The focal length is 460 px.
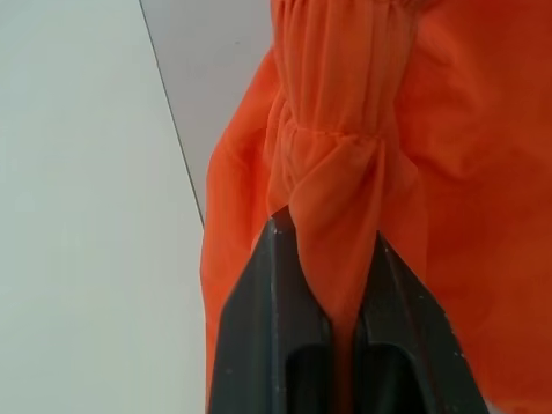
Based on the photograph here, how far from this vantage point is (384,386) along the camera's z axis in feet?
0.20

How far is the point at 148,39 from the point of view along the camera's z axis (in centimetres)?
39.8

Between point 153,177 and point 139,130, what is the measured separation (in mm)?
48

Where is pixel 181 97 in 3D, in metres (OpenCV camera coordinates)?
(-0.077, -0.089, 0.368)

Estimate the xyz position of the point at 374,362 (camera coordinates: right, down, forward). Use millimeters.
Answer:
(13, 21, 62)

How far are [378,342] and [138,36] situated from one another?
40.9 centimetres

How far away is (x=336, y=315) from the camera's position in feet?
0.21

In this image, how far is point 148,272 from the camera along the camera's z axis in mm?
357

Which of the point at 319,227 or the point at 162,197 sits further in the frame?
the point at 162,197

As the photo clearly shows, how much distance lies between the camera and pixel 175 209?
35.2cm

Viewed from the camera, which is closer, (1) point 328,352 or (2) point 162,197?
(1) point 328,352

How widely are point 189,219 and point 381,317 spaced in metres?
0.29

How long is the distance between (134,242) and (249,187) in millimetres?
272

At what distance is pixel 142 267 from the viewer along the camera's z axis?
36.1 cm

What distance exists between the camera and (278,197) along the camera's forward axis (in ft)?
0.25

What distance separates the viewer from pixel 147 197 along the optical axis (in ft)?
1.21

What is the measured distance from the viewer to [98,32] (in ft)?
1.43

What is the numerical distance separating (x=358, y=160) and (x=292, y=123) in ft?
0.04

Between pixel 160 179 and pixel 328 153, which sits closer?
pixel 328 153

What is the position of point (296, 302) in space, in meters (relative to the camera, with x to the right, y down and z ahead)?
(0.003, 0.013, 0.063)
